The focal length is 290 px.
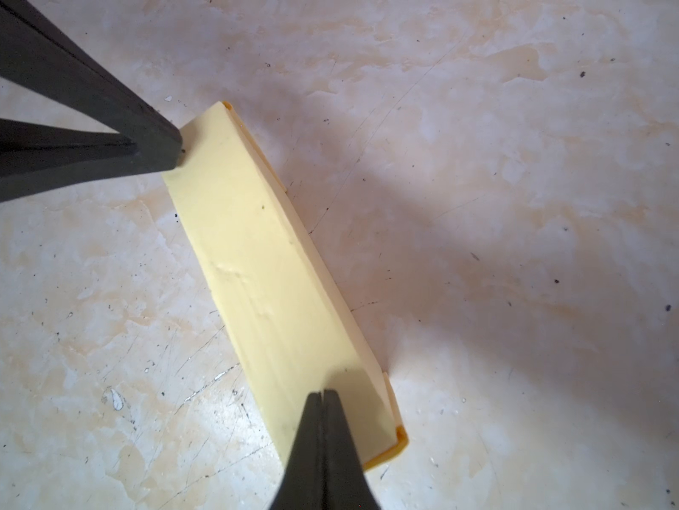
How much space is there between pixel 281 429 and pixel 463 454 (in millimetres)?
140

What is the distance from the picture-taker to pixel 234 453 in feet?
0.66

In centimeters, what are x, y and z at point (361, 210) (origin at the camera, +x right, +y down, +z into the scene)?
(1.6, -3.2, 21.6)

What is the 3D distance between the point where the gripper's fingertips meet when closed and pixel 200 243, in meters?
0.08

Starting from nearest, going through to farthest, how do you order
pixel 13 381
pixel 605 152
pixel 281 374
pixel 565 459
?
pixel 281 374 → pixel 565 459 → pixel 605 152 → pixel 13 381

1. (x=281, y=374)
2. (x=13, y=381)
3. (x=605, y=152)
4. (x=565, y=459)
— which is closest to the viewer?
(x=281, y=374)

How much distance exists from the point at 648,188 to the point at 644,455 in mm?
148

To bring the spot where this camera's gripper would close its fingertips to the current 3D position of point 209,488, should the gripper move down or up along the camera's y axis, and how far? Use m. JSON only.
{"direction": "down", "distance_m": 0.105}

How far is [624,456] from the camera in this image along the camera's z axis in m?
0.18

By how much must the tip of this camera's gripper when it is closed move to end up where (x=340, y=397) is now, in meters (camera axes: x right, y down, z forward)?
(0.008, -0.003, 0.004)

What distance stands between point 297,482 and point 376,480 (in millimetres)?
158

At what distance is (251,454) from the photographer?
7.80 inches

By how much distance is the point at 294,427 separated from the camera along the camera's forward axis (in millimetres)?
99

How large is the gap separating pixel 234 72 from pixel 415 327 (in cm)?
25.3

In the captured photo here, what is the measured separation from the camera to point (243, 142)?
0.400ft

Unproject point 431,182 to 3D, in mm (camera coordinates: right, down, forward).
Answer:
(66, -49, 213)

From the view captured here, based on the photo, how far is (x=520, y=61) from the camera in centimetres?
21.9

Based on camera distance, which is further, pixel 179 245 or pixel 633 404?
pixel 179 245

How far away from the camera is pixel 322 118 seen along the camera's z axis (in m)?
0.23

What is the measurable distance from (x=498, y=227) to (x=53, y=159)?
0.774 feet

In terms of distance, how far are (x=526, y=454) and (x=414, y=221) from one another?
148 mm

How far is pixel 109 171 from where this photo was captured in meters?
0.10

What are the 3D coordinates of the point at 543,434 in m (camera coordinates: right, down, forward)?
(0.120, 0.100, 0.182)

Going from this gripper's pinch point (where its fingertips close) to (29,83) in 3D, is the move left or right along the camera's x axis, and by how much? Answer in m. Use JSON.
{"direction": "left", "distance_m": 0.080}

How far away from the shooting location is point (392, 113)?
225 mm

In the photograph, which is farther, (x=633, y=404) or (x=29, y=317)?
(x=29, y=317)
